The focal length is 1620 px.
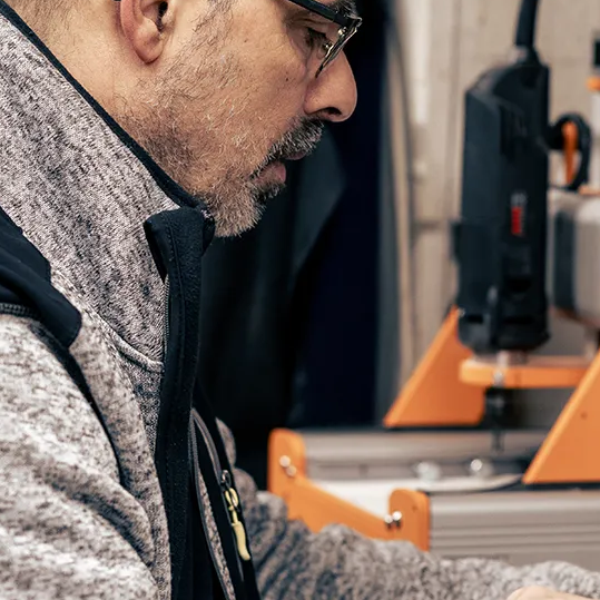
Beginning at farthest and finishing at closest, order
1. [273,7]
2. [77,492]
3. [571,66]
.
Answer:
[571,66] > [273,7] > [77,492]

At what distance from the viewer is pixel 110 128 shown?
107 cm

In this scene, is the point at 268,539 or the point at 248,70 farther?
the point at 268,539

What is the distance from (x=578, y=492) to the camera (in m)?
1.52

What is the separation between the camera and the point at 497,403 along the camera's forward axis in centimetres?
172

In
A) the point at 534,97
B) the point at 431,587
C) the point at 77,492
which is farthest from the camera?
the point at 534,97

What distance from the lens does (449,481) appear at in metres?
1.59

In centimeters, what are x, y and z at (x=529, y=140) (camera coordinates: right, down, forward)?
(24, -17, 168)

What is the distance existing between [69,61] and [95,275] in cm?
16

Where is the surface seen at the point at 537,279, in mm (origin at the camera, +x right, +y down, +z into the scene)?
(246, -21, 1674)

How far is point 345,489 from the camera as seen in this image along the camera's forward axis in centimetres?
163

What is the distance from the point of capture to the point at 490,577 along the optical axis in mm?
1346

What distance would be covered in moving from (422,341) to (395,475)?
41cm

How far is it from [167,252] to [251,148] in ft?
0.46

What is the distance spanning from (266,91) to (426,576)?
456mm

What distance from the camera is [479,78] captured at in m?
1.74

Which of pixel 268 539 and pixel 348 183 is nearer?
pixel 268 539

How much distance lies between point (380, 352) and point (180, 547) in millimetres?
1187

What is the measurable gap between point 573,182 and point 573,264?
0.14 meters

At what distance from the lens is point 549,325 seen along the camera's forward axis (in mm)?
1834

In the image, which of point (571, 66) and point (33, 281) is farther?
point (571, 66)

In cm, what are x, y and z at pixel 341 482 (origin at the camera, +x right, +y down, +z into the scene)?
(4, 19, 168)

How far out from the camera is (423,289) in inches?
81.1
